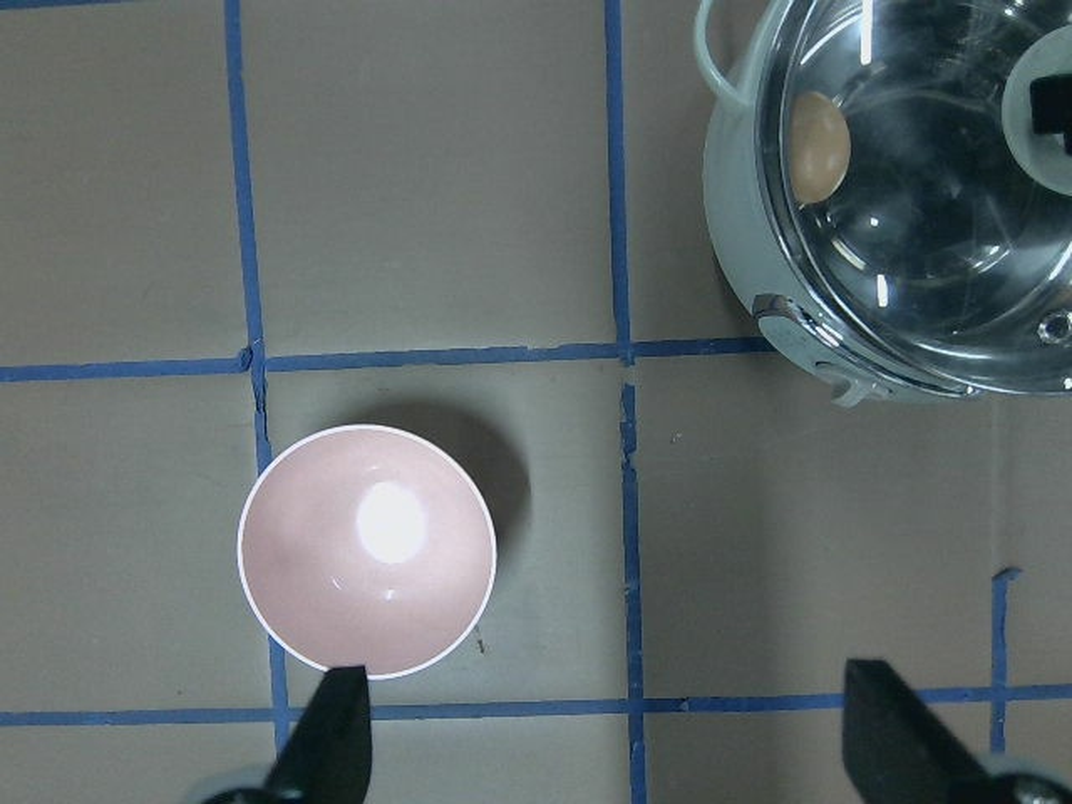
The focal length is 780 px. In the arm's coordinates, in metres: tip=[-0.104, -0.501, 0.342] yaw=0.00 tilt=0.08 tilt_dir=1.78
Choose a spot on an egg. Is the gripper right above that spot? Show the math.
Egg: at (821, 146)
Where the gripper would land: (573, 473)
Error right in the picture ≈ 0.134 m
Error up in the picture ≈ 0.183 m
Picture right, in the arm's axes = (cos(yaw), sin(yaw)) = (cos(0.00), sin(0.00)) = (1.000, 0.000)
Picture up, in the arm's axes = (-sin(yaw), cos(yaw)) = (0.000, 1.000)
Move = error right · picture right + error up · picture up = 0.134 · (1.000, 0.000) + 0.183 · (0.000, 1.000) = (0.134, 0.183) m
Target = tip + move = (-0.104, -0.501) + (0.134, 0.183) = (0.030, -0.318) m
Distance to move = √(0.134² + 0.183²) = 0.227 m
Lined up (within 0.02 m)? 0.227 ≥ 0.02, so no
